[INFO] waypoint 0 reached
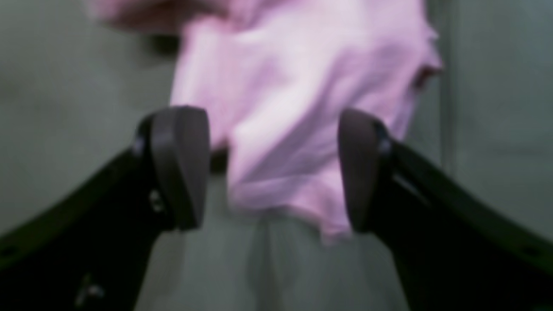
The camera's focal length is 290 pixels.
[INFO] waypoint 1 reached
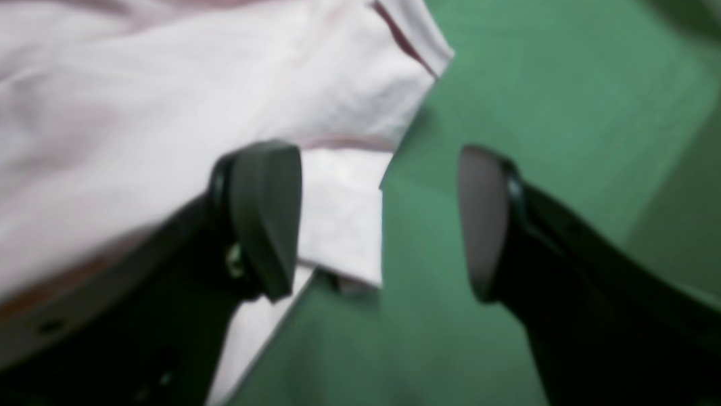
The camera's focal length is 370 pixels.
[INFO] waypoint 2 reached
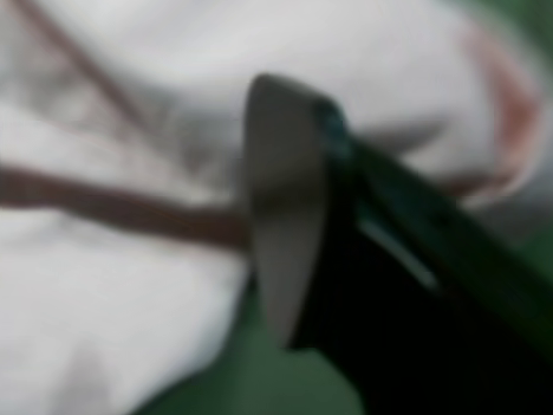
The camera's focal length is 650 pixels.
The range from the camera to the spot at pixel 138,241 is 8 inches.
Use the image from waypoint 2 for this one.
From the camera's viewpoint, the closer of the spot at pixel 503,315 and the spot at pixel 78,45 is the spot at pixel 503,315.
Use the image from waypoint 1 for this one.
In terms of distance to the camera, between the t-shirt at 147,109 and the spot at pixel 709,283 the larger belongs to the spot at pixel 709,283.
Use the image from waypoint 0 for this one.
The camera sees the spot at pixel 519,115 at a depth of 8 inches.
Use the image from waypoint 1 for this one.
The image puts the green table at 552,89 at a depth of 12 inches.
